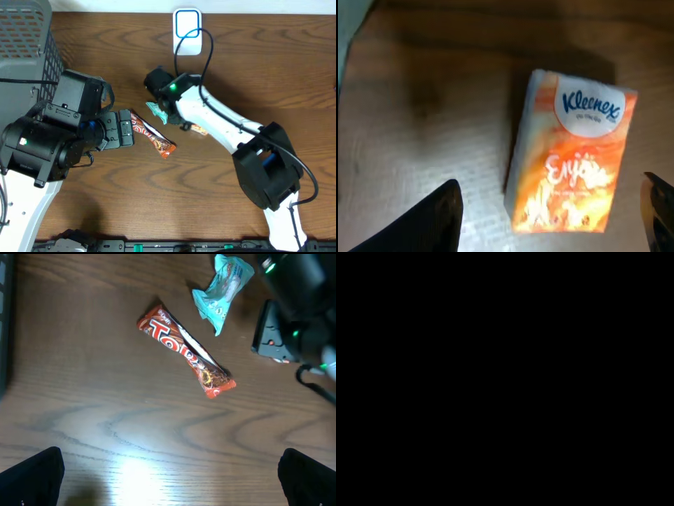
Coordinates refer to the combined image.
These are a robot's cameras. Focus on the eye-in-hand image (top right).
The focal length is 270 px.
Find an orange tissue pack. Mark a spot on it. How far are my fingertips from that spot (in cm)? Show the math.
Where the fingertips would meet: at (544, 201), depth ≈ 9.5 cm
Orange tissue pack: at (571, 154), depth ≈ 11.5 cm
Forward = object depth − fingertip depth = 11.5 − 9.5 = 2.0 cm
Right of the fingertips ≈ 1.2 cm
Down from the fingertips ≈ -1.3 cm
Distance = √(forward² + right² + down²) = √(2.0² + 1.2² + (-1.3)²) = 2.7 cm
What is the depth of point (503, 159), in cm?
14.5
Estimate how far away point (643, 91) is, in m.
0.17
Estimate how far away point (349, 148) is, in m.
0.12
